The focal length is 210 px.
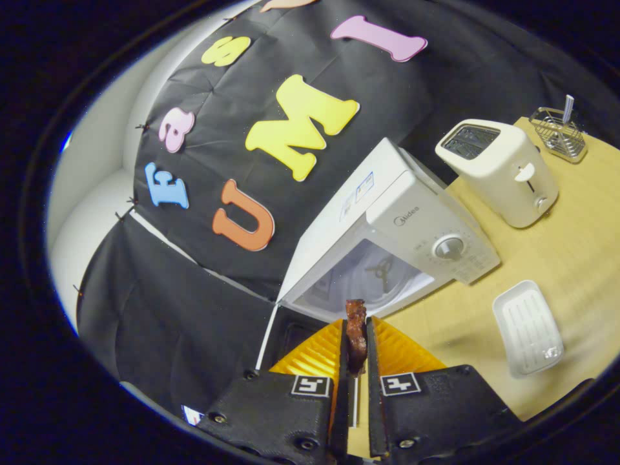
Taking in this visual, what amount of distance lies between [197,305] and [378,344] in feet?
3.28

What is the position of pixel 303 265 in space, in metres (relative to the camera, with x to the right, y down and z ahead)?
(-0.013, 0.074, 0.399)

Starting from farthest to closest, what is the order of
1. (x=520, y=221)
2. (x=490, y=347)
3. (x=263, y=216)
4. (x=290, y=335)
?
(x=263, y=216)
(x=290, y=335)
(x=520, y=221)
(x=490, y=347)

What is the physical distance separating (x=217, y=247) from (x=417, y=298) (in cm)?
88.1

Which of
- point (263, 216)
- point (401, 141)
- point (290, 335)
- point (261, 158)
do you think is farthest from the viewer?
point (263, 216)

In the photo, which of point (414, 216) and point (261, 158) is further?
point (261, 158)

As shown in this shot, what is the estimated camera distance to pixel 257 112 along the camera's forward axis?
60.8 centimetres

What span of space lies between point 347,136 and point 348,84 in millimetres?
208

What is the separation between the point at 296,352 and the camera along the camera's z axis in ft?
0.30

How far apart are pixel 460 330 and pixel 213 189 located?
0.98m

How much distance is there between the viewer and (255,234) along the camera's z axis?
869 mm

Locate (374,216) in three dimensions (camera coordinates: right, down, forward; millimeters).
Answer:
(76, -23, 235)

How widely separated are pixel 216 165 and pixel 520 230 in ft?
3.24

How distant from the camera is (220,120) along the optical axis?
0.64 metres

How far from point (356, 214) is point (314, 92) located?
21.42 inches

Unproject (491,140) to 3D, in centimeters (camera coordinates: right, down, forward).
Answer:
(29.2, -18.6, 21.0)

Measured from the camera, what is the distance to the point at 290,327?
39.5cm

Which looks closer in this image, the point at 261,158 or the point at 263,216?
the point at 261,158

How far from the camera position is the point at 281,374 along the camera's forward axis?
0.218 ft

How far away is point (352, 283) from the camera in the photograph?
1.745ft

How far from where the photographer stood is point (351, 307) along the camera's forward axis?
135mm

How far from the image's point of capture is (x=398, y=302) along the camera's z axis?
1.353 feet

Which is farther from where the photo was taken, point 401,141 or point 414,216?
point 401,141
